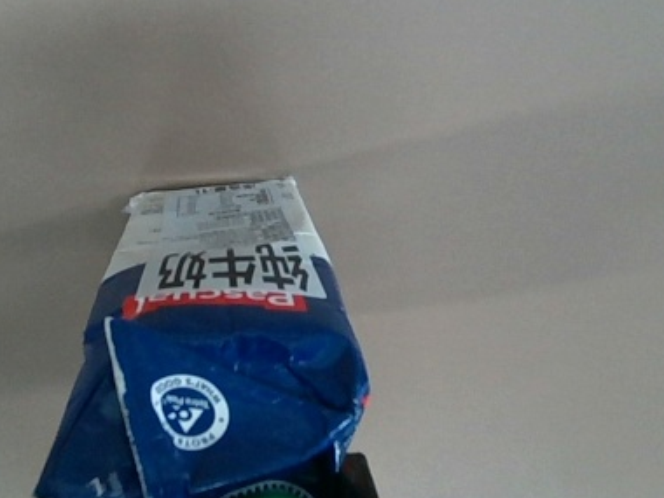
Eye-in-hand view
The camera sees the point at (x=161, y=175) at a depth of 0.30 m.
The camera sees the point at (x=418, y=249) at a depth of 0.34 m.
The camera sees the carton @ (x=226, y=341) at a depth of 0.13 m.
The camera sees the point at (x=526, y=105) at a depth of 0.31 m.
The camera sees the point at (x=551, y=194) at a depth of 0.33 m.
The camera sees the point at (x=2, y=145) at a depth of 0.29 m.
